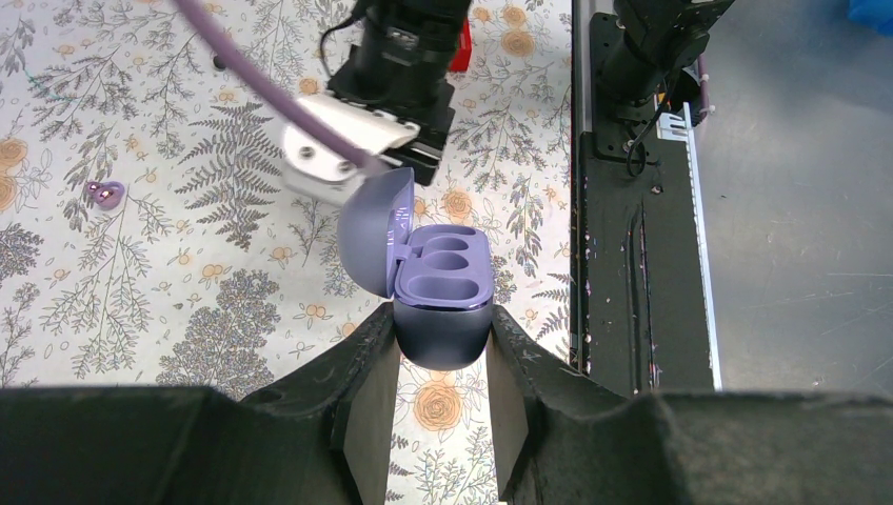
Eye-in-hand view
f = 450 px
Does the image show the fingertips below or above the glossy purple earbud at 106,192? In the image, the fingertips are below the glossy purple earbud at 106,192.
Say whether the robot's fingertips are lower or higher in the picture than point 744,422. In the picture, the robot's fingertips appear higher than point 744,422.
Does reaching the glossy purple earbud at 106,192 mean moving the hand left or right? Left, no doubt.
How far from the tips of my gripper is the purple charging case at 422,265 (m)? 0.028 m in a straight line.
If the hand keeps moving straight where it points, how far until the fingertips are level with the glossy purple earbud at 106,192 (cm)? The glossy purple earbud at 106,192 is 21.3 cm ahead.
